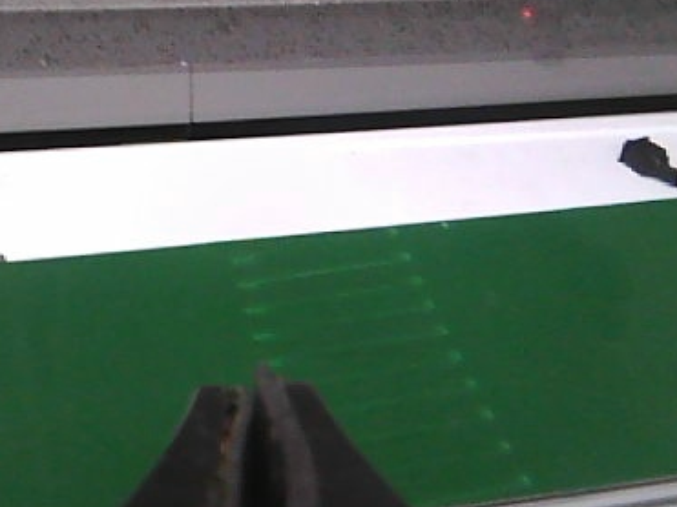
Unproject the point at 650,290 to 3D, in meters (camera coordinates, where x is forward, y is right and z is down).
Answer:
(0.405, 0.134, 0.016)

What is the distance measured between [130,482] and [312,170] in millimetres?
303

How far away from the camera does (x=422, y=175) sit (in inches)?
22.79

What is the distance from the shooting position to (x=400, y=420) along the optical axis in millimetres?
337

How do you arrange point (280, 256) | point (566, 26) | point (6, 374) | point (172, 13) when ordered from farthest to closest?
point (566, 26), point (172, 13), point (280, 256), point (6, 374)

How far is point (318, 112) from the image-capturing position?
605 mm

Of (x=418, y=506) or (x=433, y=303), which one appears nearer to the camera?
(x=418, y=506)

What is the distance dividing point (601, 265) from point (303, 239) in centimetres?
13.3

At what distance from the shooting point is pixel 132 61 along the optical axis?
537 millimetres

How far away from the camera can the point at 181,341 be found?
354mm

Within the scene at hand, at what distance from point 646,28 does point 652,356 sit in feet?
1.028

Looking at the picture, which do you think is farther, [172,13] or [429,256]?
[172,13]

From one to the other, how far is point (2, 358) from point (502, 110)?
0.415m

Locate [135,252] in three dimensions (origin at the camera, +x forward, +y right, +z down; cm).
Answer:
(39.0, -9.0, 0.0)

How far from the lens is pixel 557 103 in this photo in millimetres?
652

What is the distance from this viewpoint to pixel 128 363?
1.124 ft

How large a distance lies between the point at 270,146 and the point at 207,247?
20.2 centimetres

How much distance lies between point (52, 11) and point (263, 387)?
440mm

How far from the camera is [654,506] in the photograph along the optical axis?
1.104 feet

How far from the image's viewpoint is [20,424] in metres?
0.315

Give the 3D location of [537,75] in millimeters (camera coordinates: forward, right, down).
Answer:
(630, 135, -122)

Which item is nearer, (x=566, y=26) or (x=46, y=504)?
(x=46, y=504)

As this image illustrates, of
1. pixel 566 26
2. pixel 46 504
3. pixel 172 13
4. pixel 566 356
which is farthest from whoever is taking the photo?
pixel 566 26
